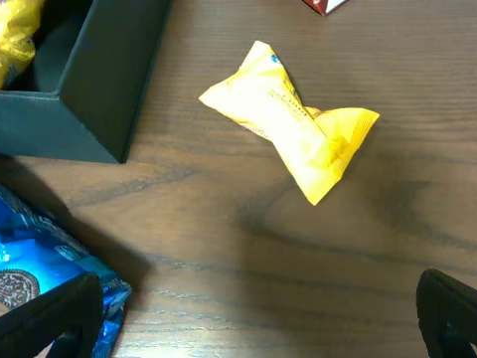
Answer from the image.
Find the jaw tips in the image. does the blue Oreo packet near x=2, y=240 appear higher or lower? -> higher
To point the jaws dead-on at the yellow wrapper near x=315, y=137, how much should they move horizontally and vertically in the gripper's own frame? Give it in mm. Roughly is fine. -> right: 34 mm, up: 15 mm
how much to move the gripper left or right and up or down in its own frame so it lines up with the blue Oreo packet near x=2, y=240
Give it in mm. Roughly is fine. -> left: 133 mm, down: 28 mm
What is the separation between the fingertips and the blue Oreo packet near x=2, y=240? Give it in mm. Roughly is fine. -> about 151 mm
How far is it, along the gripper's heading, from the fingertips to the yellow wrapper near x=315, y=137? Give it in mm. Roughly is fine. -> about 107 mm
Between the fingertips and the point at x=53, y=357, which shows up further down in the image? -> the point at x=53, y=357
